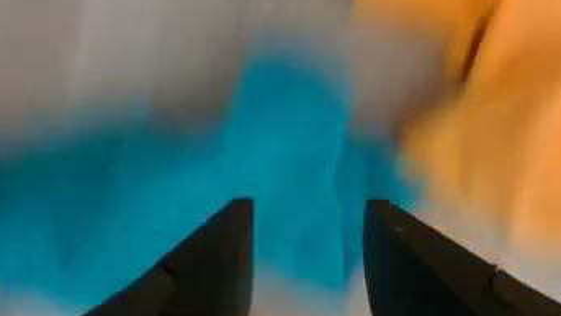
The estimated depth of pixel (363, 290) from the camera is 330 mm.
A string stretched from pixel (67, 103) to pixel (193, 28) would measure 75 mm.
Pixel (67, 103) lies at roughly 263 mm from the camera.
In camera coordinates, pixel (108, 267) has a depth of 255 mm.
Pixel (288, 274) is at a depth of 286 mm.
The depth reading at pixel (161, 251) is 250 mm.
